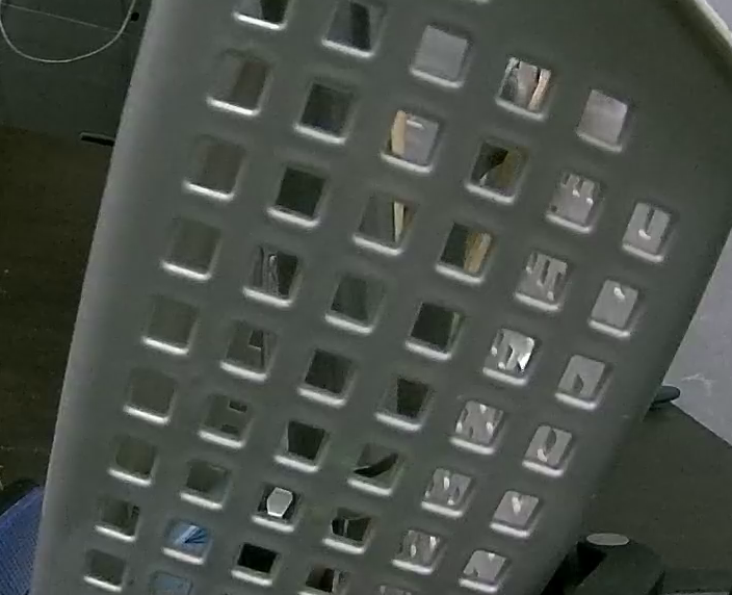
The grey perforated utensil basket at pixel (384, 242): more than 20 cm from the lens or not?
No.

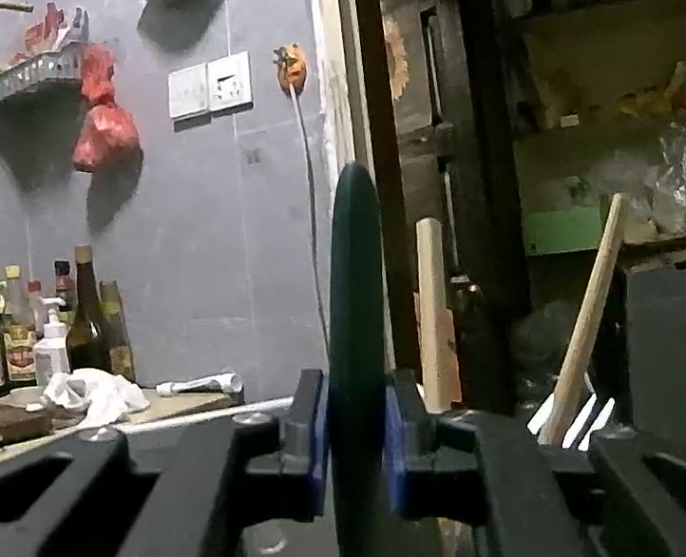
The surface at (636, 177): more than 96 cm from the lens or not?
Yes.

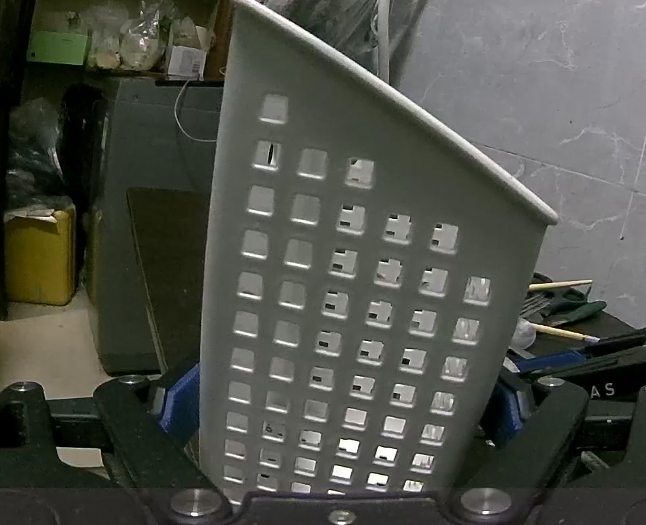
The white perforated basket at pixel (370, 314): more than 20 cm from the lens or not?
No.

